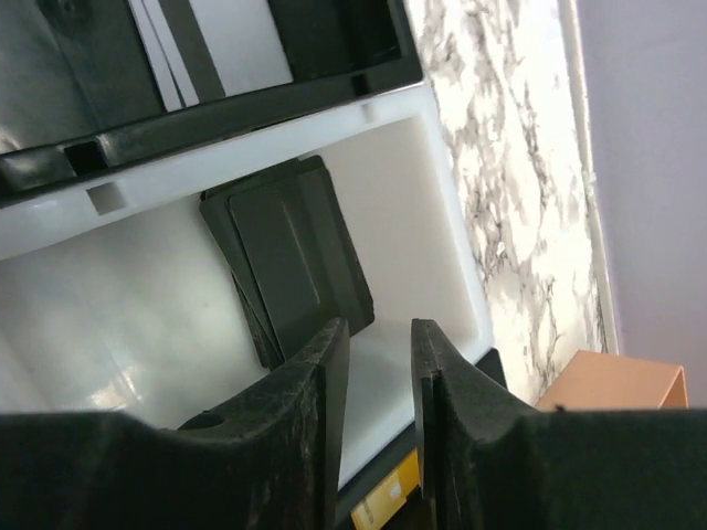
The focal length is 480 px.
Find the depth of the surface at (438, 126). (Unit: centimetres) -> About 19.1 cm.
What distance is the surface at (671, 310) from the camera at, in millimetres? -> 441 mm, roughly.
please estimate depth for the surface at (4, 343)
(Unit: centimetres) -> Roughly 17.4 cm.
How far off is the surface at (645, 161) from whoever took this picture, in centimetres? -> About 41.5 cm from the camera.
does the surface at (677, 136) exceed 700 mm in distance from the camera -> No
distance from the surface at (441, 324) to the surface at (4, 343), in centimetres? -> I'd say 16.7 cm.
